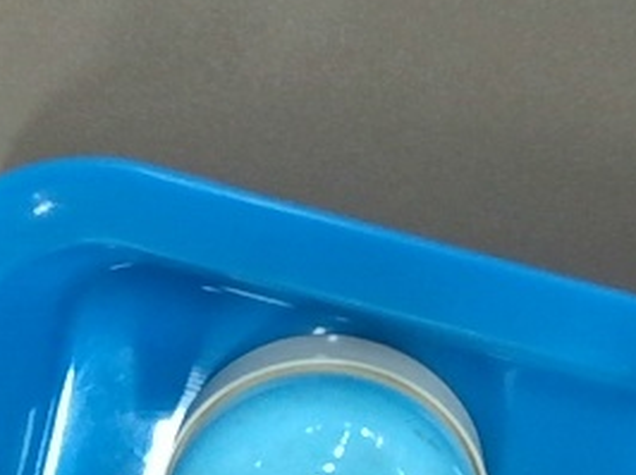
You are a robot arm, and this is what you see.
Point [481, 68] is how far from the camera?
Close to 17.5 centimeters.

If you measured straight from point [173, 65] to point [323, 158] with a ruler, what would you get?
It's about 3.4 centimeters.

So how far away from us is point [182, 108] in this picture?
That's 17.9 centimeters.

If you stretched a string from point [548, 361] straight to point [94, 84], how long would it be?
The distance is about 9.9 centimeters.

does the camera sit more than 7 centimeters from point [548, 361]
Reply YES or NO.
YES

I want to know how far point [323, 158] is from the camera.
18.0 centimeters, roughly.

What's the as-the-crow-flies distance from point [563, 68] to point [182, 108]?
About 7.4 centimeters apart.

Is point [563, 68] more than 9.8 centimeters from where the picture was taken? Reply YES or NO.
YES

